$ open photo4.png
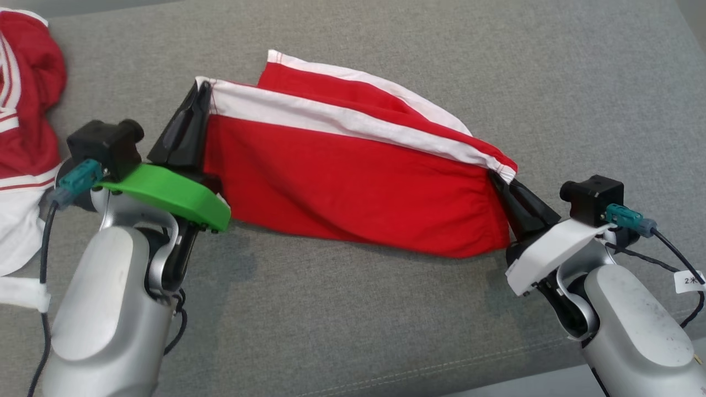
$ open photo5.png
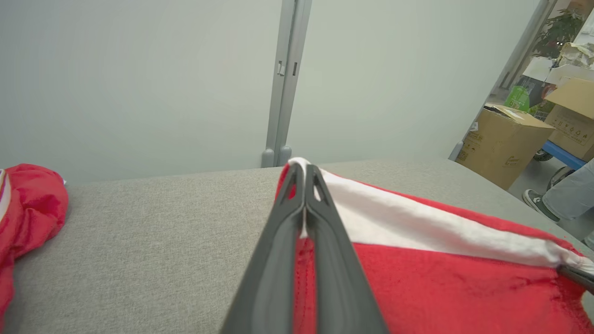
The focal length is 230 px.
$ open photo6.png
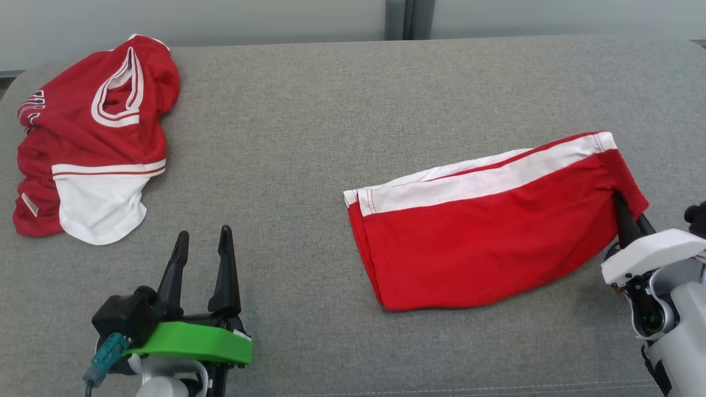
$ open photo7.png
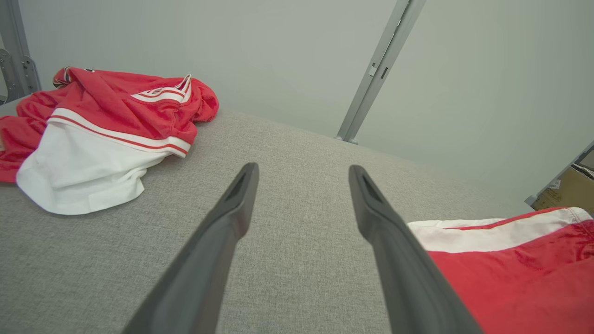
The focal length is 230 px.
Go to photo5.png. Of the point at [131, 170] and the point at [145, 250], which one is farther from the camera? point at [131, 170]
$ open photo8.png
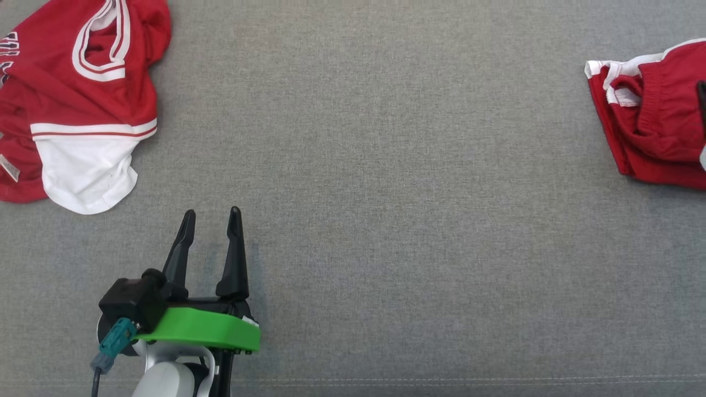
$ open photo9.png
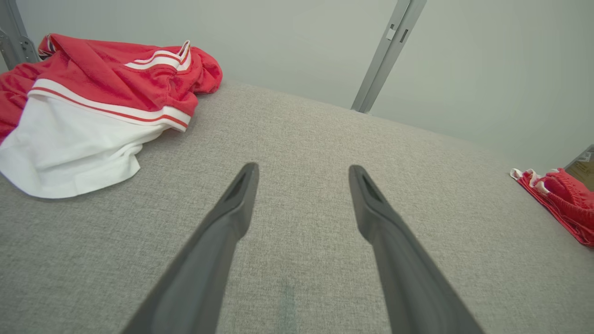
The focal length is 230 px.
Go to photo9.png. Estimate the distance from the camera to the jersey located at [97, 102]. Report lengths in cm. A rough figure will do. 20
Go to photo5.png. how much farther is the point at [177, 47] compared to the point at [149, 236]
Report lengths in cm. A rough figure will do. 23
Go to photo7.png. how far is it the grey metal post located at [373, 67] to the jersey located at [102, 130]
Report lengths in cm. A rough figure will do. 65
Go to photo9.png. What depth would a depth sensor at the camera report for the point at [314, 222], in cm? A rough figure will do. 19
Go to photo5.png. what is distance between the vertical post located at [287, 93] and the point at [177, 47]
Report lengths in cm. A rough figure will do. 28
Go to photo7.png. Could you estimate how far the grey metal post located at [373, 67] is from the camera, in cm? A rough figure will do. 66
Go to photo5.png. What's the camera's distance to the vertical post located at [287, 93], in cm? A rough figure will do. 63
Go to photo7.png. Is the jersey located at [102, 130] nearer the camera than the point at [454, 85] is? Yes
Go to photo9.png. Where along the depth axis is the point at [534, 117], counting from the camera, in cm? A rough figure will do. 76
